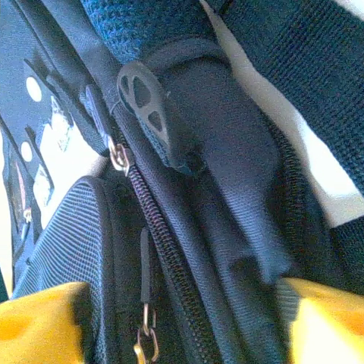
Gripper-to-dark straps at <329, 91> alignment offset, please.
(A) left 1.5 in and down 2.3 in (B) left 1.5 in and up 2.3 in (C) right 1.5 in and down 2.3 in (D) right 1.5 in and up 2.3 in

D

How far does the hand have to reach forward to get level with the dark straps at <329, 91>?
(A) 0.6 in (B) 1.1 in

A

